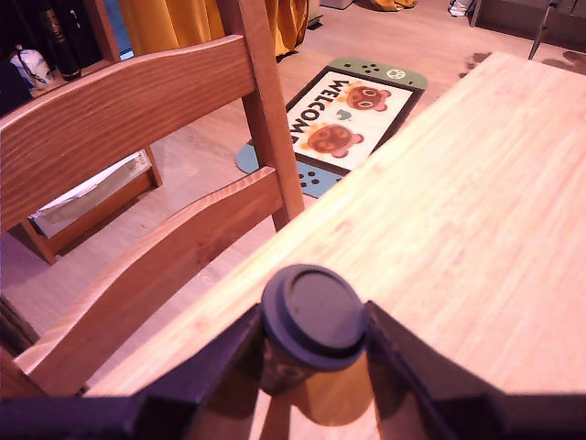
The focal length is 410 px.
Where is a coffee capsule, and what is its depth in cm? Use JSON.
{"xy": [314, 311], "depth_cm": 12.0}
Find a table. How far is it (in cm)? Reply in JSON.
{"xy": [476, 211], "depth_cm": 21.2}
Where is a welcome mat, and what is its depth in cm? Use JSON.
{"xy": [339, 118], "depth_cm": 152.8}
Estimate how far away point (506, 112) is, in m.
0.273
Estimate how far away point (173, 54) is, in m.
0.303
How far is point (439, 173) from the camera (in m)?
0.233
